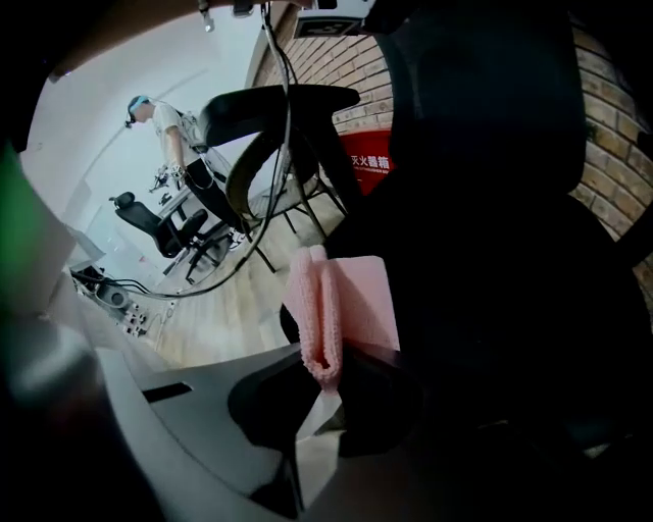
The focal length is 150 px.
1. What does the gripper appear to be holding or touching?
A folded pink cloth
2. Give me the depth of the wood floor located at column 220, row 305.
It's 32.9 inches away.
3. How far back from the lens is the point at column 284, row 269?
33.4 inches, roughly.
4. How much distance lies between the point at column 204, row 314 and the wood floor located at column 220, row 305, point to point?
My estimate is 6.9 inches.
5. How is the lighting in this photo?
Uneven: bright in the background, very dark on the right and around the edges
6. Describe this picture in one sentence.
A wide, tilted view of a room with a pale wood floor, black chairs, a brick-patterned wall, a red box with white writing, a person standing in the background, and a folded pink cloth close to the camera.
